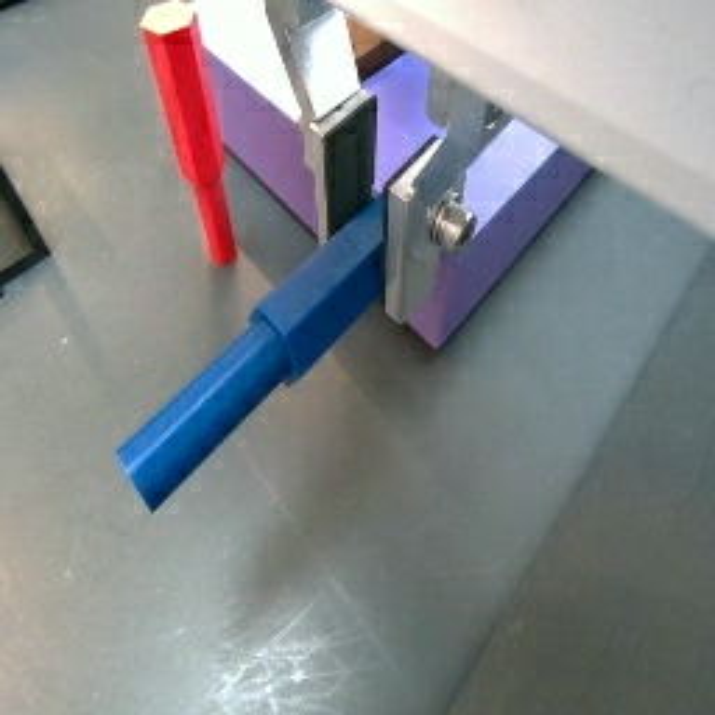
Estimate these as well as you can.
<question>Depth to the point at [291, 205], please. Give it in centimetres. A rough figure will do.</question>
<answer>26 centimetres from the camera.</answer>
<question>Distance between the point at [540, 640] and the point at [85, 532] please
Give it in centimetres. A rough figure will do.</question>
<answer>They're about 18 centimetres apart.</answer>
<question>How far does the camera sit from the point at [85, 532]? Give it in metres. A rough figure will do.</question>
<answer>It's roughly 0.18 metres from the lens.</answer>
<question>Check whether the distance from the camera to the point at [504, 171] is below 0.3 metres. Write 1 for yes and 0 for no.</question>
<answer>1</answer>
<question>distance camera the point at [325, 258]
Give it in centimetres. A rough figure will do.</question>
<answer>Somewhere near 14 centimetres.</answer>
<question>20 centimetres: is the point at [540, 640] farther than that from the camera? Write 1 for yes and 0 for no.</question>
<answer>0</answer>
